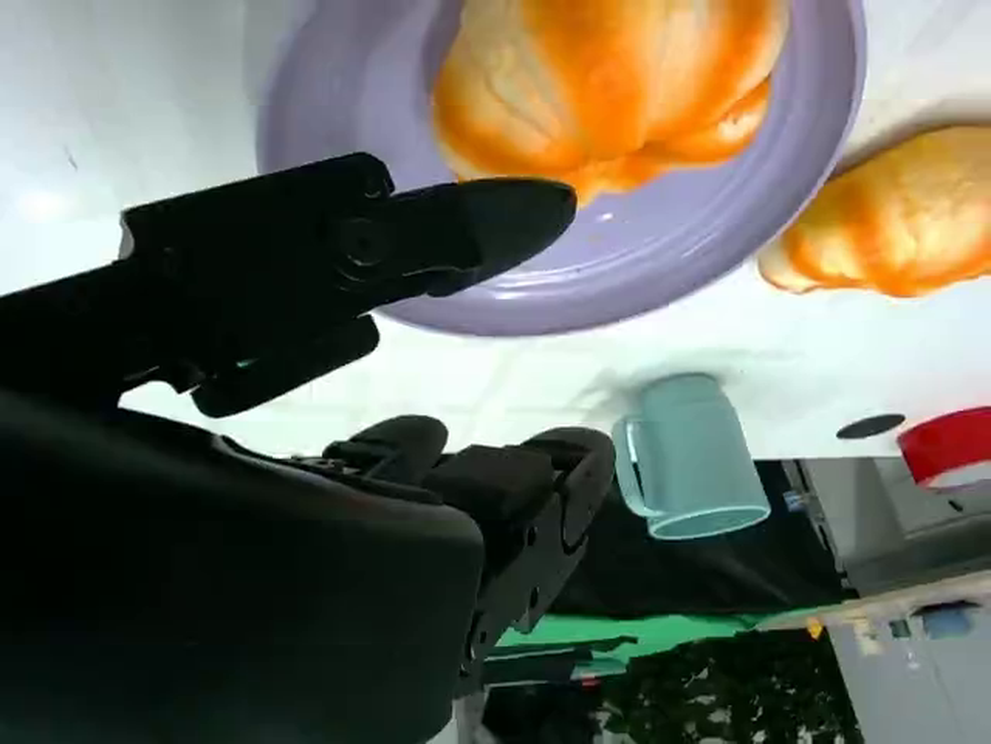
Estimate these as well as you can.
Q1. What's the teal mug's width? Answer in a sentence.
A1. A gripper closing on the teal mug needs an opening of about 3.5in.

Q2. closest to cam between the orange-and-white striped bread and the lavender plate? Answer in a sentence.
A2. Checking the orange-and-white striped bread against the lavender plate, the one with less depth is the orange-and-white striped bread.

